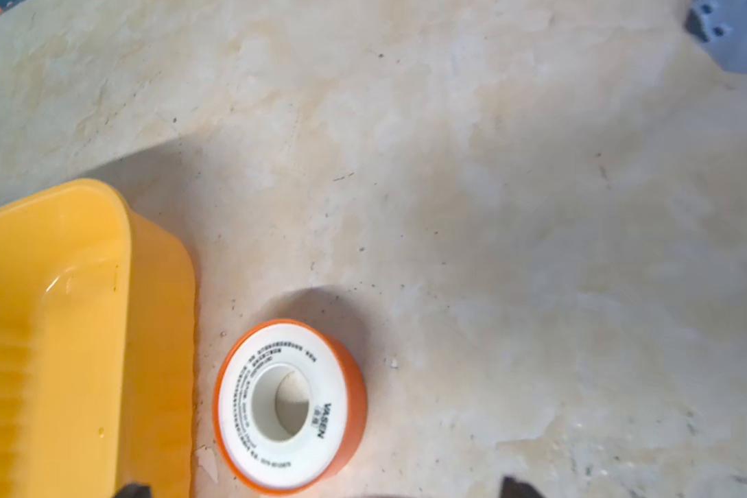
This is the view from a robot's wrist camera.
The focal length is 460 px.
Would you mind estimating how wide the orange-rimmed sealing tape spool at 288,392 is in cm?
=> 7.4 centimeters
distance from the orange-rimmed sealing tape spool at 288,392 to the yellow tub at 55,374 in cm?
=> 17.3 centimeters
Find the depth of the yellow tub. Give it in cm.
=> 30.5 centimeters
